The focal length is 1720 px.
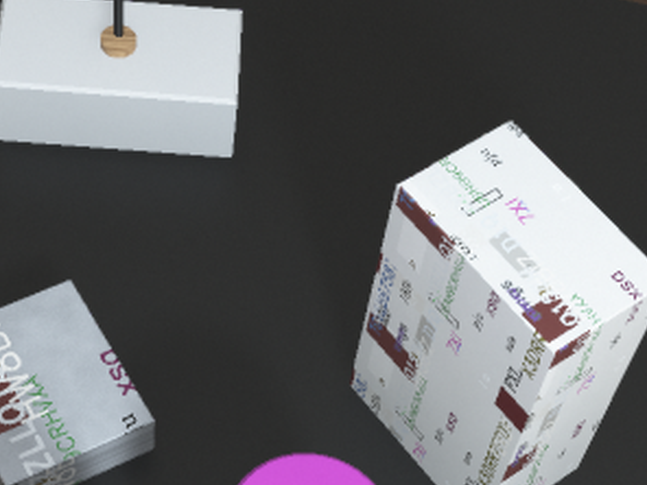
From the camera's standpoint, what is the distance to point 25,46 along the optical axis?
2.904ft

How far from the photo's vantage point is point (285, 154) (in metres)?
0.92

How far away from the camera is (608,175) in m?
0.94

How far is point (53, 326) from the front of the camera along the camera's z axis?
0.81 meters
